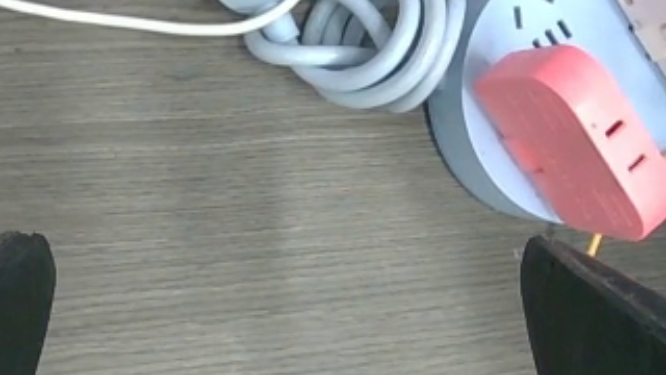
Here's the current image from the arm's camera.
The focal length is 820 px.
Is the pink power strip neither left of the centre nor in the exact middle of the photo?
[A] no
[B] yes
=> B
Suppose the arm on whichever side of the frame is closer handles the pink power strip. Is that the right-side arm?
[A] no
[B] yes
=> B
